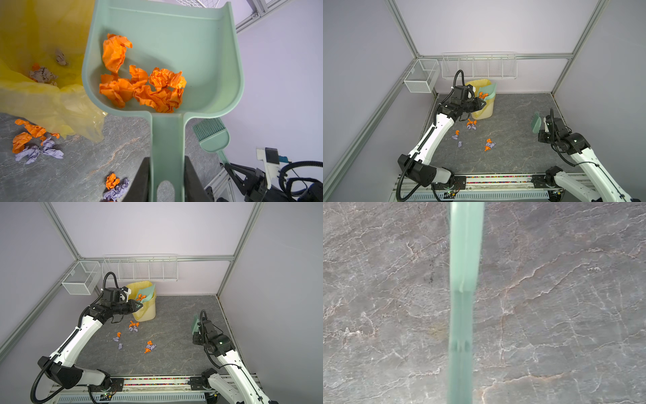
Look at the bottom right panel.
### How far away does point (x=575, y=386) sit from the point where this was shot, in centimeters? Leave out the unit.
28.2

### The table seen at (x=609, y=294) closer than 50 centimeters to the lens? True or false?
true

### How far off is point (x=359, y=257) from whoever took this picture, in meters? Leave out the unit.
0.296

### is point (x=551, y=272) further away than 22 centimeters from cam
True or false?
true

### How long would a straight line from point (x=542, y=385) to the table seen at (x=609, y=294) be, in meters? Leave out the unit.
0.107

